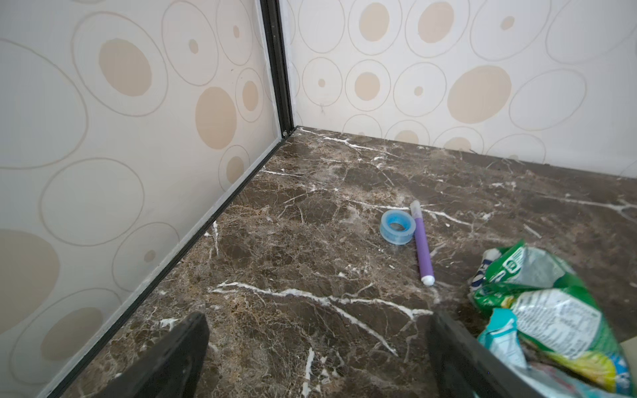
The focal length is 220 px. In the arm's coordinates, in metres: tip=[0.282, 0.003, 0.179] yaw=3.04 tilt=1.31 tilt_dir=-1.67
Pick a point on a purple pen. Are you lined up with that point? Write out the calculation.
Purple pen: pixel (423, 248)
Where the gripper would land, going straight down: below the picture
Offset right in the picture ≈ 0.149 m
Offset up in the picture ≈ 0.148 m
Picture right, in the arm's axes = (cos(yaw), sin(yaw)) = (cos(3.04), sin(3.04)) = (-0.995, 0.101)
Picture up, in the arm's axes = (-sin(yaw), cos(yaw)) = (-0.101, -0.995)
Move = offset right · picture right + offset up · picture up = 0.149 · (-0.995, 0.101) + 0.148 · (-0.101, -0.995) = (-0.163, -0.132) m
Target = tip + move = (0.282, 0.003) + (-0.163, -0.132) = (0.119, -0.129) m
Length of the move = √((-0.163)² + (-0.132)²) = 0.210 m
Lined up (within 0.02 m)? 0.210 ≥ 0.02, so no
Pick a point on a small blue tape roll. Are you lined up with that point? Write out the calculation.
Small blue tape roll: pixel (398, 227)
Where the gripper would land, going straight down: below the picture
Offset right in the picture ≈ 0.129 m
Offset up in the picture ≈ 0.191 m
Picture right, in the arm's axes = (cos(yaw), sin(yaw)) = (cos(3.04), sin(3.04)) = (-0.995, 0.101)
Picture up, in the arm's axes = (-sin(yaw), cos(yaw)) = (-0.101, -0.995)
Move = offset right · picture right + offset up · picture up = 0.129 · (-0.995, 0.101) + 0.191 · (-0.101, -0.995) = (-0.148, -0.177) m
Target = tip + move = (0.282, 0.003) + (-0.148, -0.177) = (0.134, -0.174) m
Length of the move = √((-0.148)² + (-0.177)²) = 0.231 m
Lined up (within 0.02 m)? 0.231 ≥ 0.02, so no
